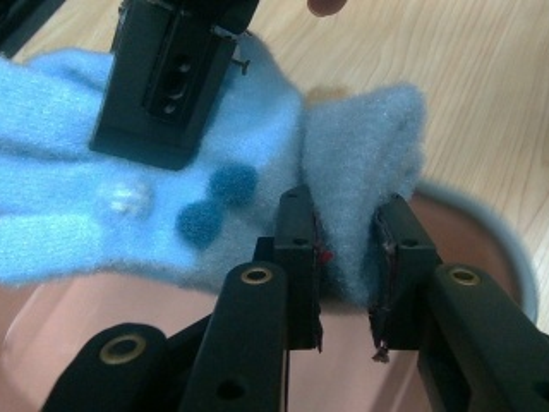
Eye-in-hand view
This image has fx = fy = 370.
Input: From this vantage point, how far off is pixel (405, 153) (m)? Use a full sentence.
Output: Relative to the camera, pixel (405, 153) sits at a depth of 0.098 m.
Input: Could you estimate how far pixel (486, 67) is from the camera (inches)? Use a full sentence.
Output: Measured from the camera, pixel (486, 67) is 9.7 in away.
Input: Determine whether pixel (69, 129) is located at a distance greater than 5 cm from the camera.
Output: Yes
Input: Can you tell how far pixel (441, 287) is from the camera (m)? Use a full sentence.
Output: Along the camera's viewing axis, pixel (441, 287) is 0.066 m out.
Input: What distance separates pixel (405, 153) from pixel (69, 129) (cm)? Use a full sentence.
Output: Pixel (405, 153) and pixel (69, 129) sit about 8.7 cm from each other.
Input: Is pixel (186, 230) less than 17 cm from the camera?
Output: Yes
